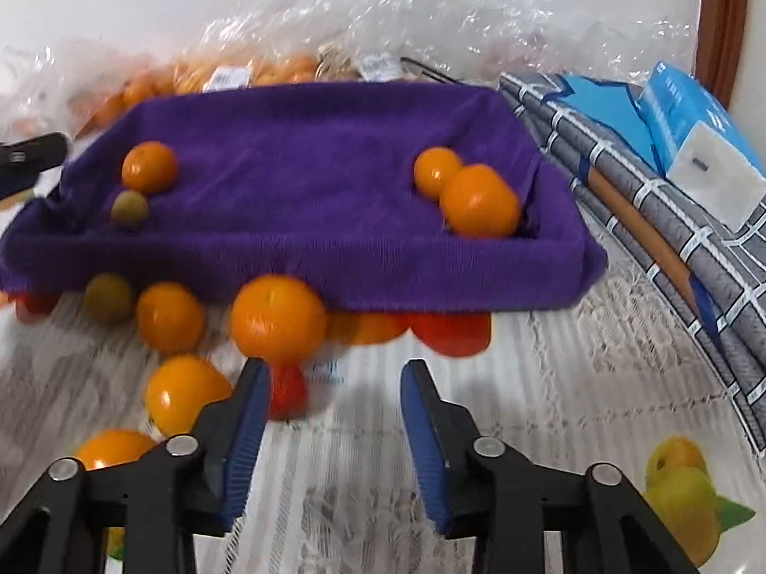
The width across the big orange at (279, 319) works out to forty millimetres.
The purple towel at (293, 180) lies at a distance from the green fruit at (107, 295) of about one hundred forty-three millimetres.
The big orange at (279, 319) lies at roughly one hundred fifty-seven millimetres from the camera.
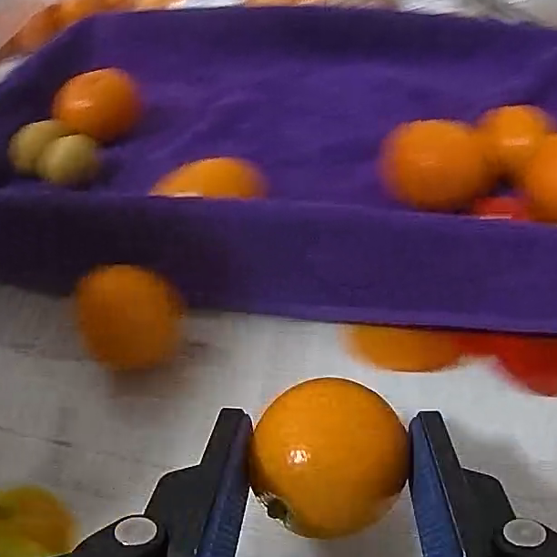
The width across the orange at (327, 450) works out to thirty-two millimetres.
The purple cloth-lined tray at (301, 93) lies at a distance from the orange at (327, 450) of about two hundred thirty-five millimetres.
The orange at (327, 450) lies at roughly one hundred four millimetres from the camera.
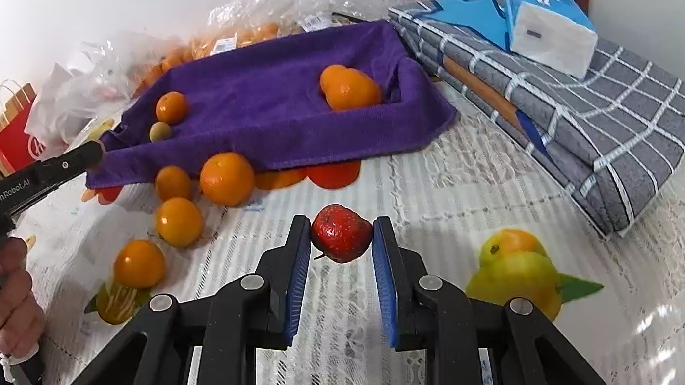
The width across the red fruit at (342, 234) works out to twenty-three millimetres.
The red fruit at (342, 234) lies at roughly one hundred nine millimetres from the camera.
